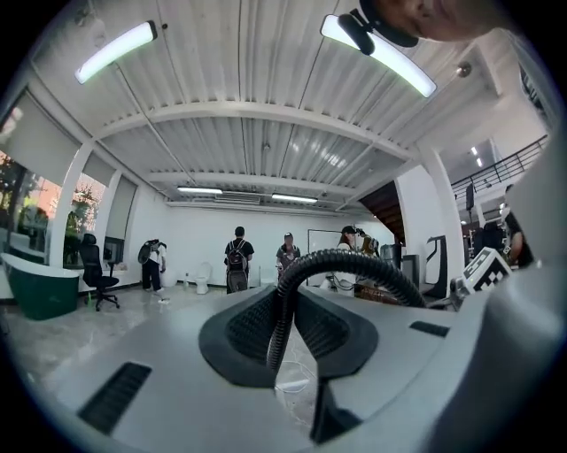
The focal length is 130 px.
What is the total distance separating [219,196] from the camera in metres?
3.565

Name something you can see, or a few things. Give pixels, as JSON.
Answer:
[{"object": "ribbed black hose", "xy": [354, 263]}]

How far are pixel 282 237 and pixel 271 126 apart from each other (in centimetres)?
319.2

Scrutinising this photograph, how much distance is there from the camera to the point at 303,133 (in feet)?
5.783

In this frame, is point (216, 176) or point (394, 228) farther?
point (394, 228)

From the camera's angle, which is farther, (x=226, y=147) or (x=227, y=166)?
(x=227, y=166)

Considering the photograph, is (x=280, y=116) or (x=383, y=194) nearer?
(x=280, y=116)

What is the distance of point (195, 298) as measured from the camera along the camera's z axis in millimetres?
2496

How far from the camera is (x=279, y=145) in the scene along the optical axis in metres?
2.039

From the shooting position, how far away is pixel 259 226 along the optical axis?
4200 millimetres

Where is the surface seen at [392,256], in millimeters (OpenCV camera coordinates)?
(2973, 914, 3000)

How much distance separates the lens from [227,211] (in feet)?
13.376

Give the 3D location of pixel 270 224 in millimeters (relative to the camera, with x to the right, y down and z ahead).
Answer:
(-393, 50, 4293)

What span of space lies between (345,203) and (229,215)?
358.2 centimetres

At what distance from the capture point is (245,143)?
1978mm

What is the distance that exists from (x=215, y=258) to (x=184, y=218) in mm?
1676

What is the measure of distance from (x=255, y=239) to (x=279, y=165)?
2376 mm

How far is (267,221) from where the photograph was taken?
4.286 meters
